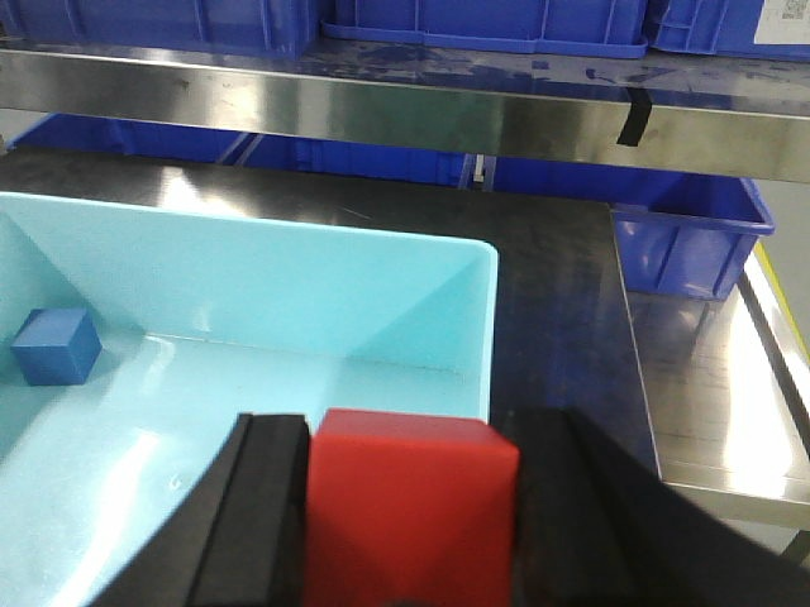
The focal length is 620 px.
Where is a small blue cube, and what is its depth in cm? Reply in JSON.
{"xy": [55, 345], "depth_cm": 37.8}
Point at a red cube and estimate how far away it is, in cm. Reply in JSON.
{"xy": [411, 512], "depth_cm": 9.5}
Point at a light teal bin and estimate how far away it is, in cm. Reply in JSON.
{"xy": [485, 331], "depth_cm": 31.0}
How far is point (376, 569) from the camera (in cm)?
9.6
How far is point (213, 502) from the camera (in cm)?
8.2
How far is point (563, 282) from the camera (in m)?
0.501
